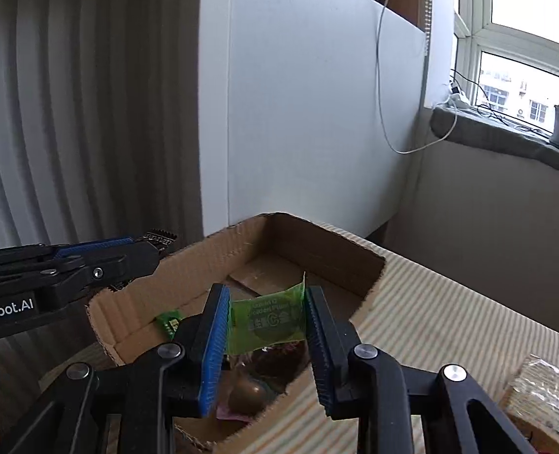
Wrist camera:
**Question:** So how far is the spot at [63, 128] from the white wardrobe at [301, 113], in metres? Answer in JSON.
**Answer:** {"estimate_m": 0.298}

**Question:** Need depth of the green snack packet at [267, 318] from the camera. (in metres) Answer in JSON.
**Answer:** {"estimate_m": 0.114}

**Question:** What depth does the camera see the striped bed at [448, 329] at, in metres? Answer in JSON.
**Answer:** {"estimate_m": 0.293}

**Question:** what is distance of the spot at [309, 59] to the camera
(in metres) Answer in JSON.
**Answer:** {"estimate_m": 0.341}

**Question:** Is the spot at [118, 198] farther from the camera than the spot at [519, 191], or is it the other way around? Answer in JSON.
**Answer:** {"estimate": "spot at [519, 191]"}

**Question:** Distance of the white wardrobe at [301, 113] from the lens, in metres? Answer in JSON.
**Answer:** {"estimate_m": 0.371}

